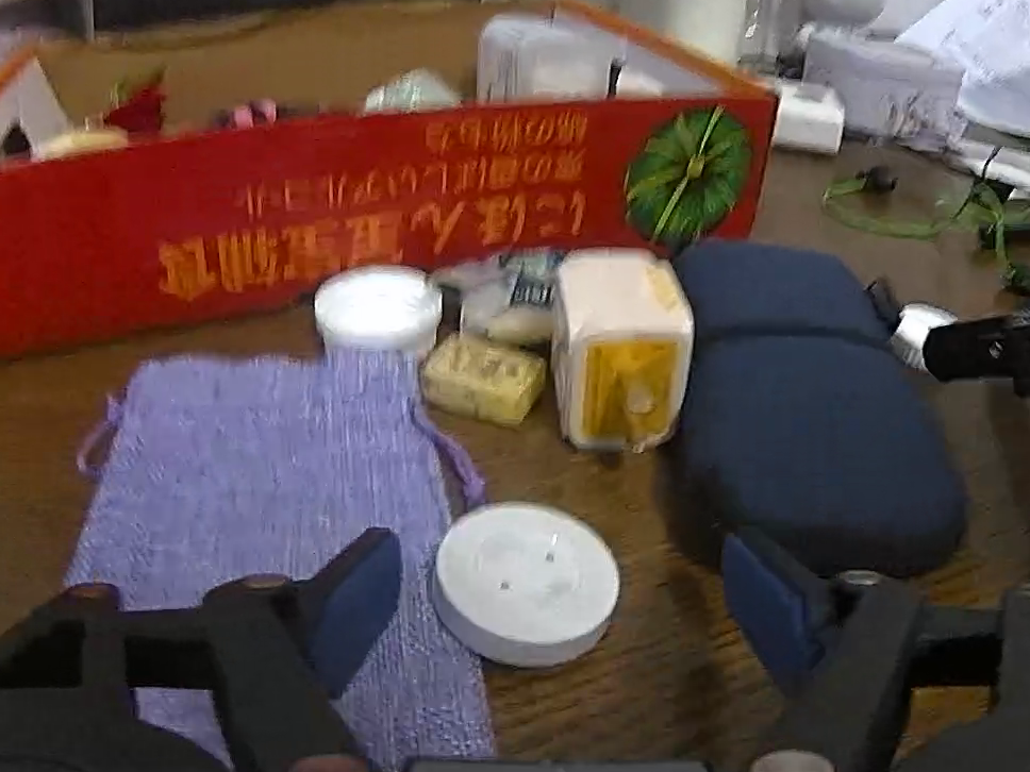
How wide must the gripper open to fit around the flat white disc at (526, 598)?

4.0 cm

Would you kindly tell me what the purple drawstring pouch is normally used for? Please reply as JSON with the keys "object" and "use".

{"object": "purple drawstring pouch", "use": "holding and carrying small items"}

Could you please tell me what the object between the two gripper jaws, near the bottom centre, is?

A round white lid-like disc

Which has the larger depth value, the flat white disc at (526, 598) or the red box at (337, 263)?

the red box

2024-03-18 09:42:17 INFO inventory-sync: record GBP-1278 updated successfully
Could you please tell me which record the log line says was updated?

GBP-1278

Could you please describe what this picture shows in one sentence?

A gripper's two jaws reach over a cluttered wooden surface holding a purple cloth pouch, a round white lid-like disc, a dark blue case-like object, small blocks and a long red box with upside-down Japanese writing.

For my lab report, what is the width of the white jar lid at (376, 304)?

4.1 cm

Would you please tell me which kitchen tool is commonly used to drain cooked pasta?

A colander

Please tell me the depth of the yellow-and-white cube at (623, 359) as seen from the camera.

20.5 cm

